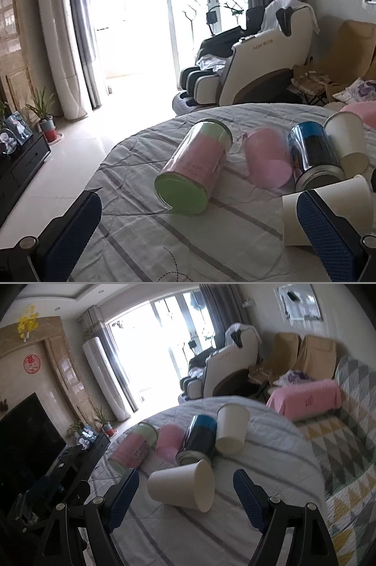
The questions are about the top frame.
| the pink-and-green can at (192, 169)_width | 6.1 centimetres |
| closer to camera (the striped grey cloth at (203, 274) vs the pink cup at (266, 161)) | the striped grey cloth |
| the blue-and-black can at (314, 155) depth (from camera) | 25.9 centimetres |
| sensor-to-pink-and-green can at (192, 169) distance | 26.0 centimetres |
